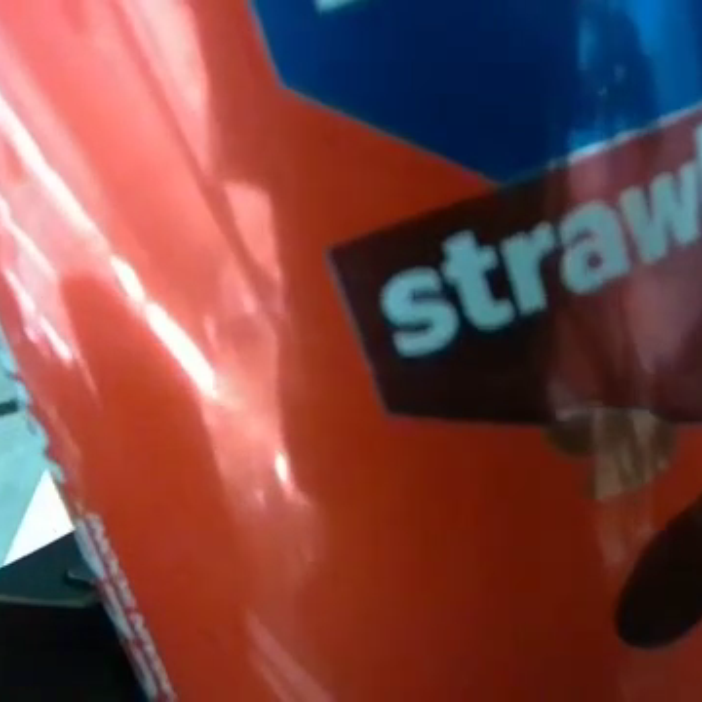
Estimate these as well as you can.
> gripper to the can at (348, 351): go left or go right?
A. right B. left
B. left
